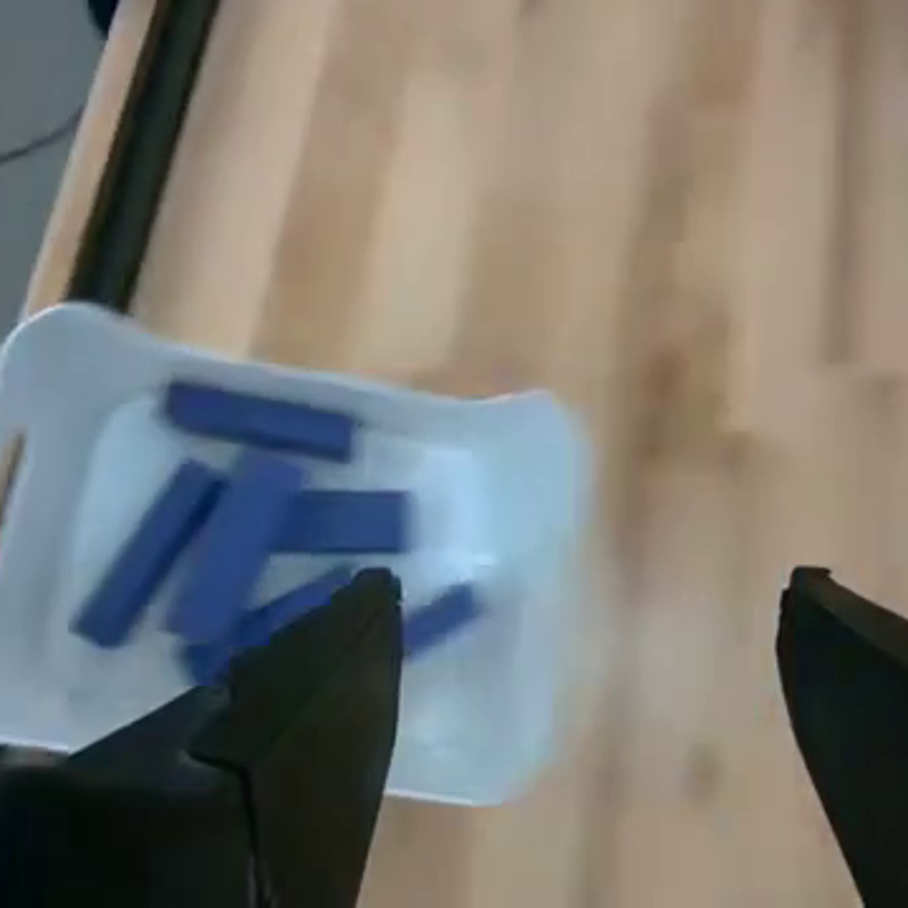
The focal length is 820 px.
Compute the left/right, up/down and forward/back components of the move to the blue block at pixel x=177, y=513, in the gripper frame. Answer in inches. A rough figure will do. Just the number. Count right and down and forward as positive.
(-5, 3, 7)
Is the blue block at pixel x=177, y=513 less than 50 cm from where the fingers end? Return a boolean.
True
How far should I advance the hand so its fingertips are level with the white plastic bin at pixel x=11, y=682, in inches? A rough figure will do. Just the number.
5
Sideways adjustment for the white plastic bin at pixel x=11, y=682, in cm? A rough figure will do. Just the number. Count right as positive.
-18
